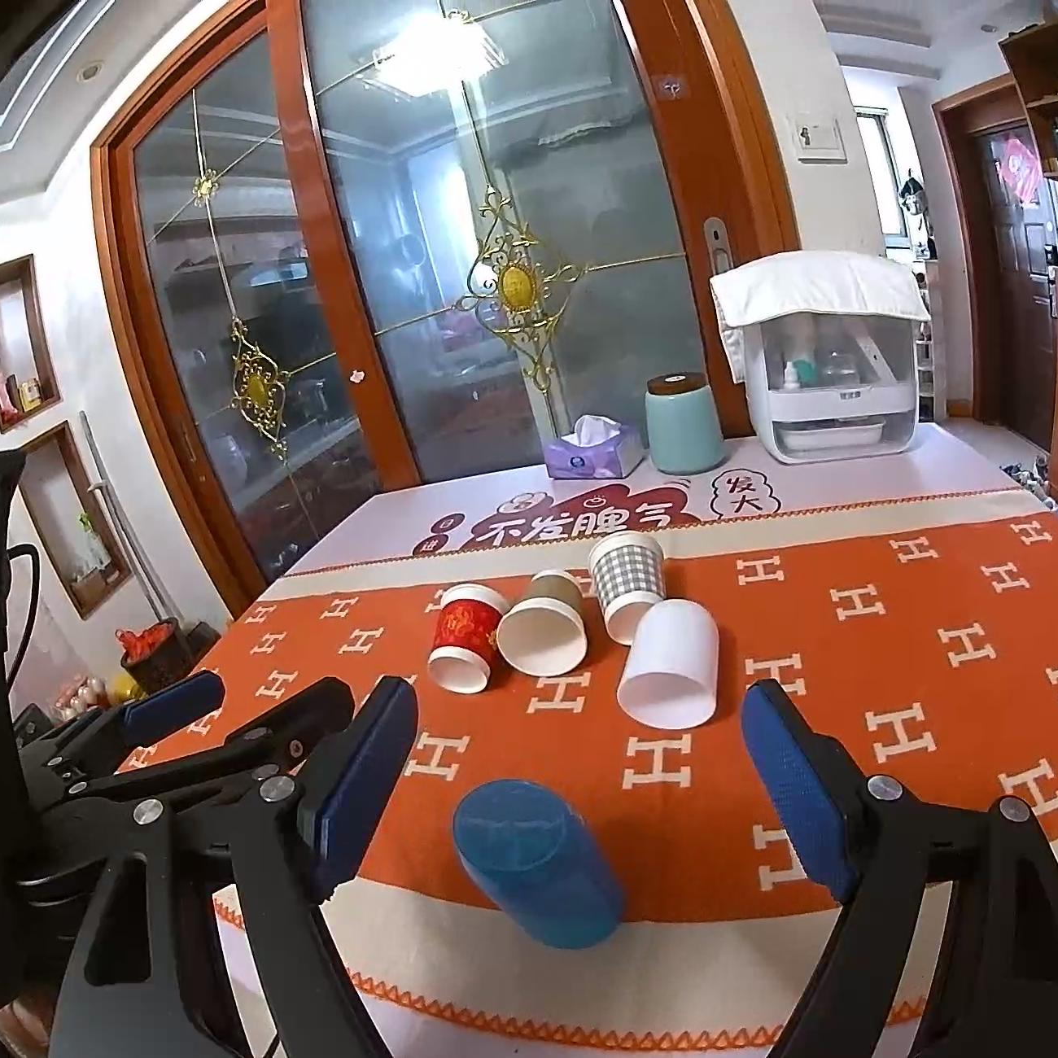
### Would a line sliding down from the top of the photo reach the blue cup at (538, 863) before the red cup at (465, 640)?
no

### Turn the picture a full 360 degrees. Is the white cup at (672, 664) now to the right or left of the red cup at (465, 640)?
right

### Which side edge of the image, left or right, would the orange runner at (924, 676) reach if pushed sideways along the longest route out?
left

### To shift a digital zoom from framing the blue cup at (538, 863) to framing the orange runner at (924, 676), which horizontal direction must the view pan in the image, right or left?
right

